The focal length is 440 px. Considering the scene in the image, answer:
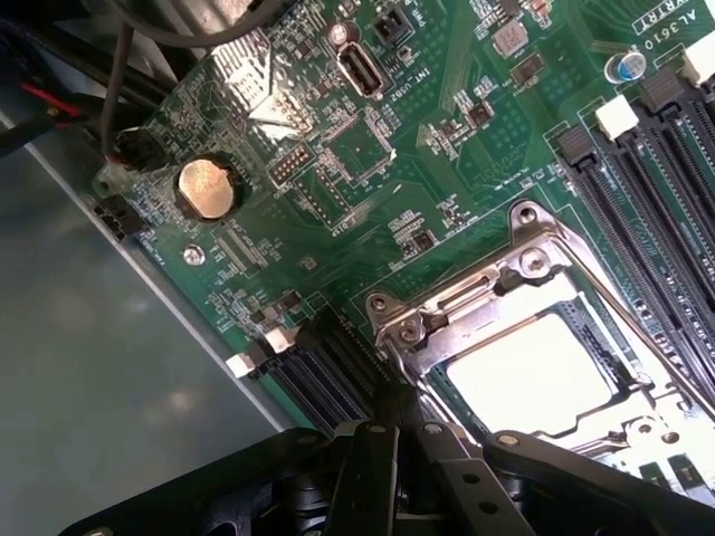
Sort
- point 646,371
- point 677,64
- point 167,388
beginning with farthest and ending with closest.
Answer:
point 167,388, point 646,371, point 677,64

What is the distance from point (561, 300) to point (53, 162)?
17.5 cm

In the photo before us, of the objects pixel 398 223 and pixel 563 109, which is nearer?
pixel 563 109

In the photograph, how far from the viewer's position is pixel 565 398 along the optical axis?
143 millimetres

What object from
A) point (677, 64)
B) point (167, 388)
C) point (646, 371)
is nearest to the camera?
point (677, 64)

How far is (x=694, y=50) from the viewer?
93 mm

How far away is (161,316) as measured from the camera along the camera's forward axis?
16.1cm

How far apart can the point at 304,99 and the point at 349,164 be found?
0.02 meters

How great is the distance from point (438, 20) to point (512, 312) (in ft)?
0.28

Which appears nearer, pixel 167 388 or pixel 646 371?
pixel 646 371

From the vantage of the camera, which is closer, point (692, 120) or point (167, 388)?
point (692, 120)

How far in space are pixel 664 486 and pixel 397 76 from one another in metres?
0.17

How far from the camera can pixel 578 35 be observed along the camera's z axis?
11.1cm

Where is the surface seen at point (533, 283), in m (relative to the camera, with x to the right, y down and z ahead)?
(0.053, 0.003, 0.132)

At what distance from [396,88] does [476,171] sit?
33 millimetres

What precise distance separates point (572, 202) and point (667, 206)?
2.3 centimetres

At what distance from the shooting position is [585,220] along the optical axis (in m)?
0.13

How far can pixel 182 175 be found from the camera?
14.4 centimetres

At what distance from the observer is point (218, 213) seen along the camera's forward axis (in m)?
0.15

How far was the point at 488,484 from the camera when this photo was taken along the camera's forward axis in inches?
3.17

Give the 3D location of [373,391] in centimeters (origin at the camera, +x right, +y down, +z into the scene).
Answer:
(0.6, 4.4, 16.3)

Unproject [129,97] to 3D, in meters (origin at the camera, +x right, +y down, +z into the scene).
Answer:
(-0.078, -0.060, 0.149)

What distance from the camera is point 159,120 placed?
0.14 metres
